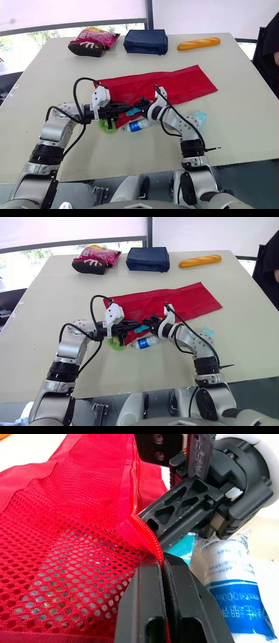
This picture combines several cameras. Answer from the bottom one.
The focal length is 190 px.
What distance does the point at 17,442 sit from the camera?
14.23 inches

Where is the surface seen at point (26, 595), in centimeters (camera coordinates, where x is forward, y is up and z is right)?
(9.4, -2.9, -5.7)

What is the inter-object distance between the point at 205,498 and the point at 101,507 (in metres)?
0.095

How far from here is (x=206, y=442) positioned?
0.091 meters

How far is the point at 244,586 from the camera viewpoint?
0.121 metres

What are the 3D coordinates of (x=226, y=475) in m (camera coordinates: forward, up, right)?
(0.098, 0.033, 0.046)

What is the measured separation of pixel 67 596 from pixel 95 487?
0.133 meters

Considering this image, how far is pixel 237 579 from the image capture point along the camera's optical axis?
123mm

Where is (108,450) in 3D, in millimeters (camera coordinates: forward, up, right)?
(269, 126, -44)

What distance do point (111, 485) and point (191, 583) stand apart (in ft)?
0.531

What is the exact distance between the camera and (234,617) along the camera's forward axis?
0.367ft

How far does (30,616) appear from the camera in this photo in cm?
8.6

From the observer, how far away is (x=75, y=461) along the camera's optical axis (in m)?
0.248

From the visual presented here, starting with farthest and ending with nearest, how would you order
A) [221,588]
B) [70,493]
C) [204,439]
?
1. [70,493]
2. [221,588]
3. [204,439]

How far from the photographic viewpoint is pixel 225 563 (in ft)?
0.432

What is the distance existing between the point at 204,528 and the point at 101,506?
9.0cm

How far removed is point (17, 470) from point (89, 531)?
162mm

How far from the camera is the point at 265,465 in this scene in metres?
0.107

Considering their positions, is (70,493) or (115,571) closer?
(115,571)

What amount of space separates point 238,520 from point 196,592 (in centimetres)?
5.6

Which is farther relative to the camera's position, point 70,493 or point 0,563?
point 70,493

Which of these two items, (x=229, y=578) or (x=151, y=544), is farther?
(x=229, y=578)

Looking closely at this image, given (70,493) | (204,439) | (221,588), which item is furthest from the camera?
(70,493)
